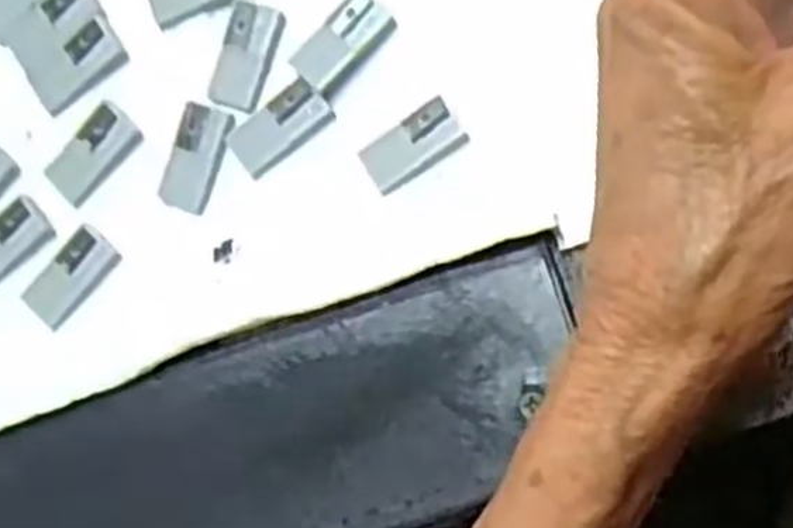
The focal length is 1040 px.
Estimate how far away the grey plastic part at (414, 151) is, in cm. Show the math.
Edge pixels: (369, 175), (455, 116)
Physical size ≈ 2.7 cm
Apparent size = √((455 − 369)² + (175 − 116)²) = 104 px
Distance = focal length × physical size ÷ apparent size = 1040 × 2.7 ÷ 104 = 27.0 cm
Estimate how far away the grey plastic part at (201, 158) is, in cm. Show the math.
Edge pixels: (214, 107), (179, 209)
Physical size ≈ 2.8 cm
Apparent size = √((214 − 179)² + (209 − 107)²) = 108 px
Distance = focal length × physical size ÷ apparent size = 1040 × 2.8 ÷ 108 = 27.0 cm
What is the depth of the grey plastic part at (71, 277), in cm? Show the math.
Edge pixels: (104, 238), (37, 316)
Physical size ≈ 2.8 cm
Apparent size = √((104 − 37)² + (316 − 238)²) = 103 px
Distance = focal length × physical size ÷ apparent size = 1040 × 2.8 ÷ 103 = 28.3 cm
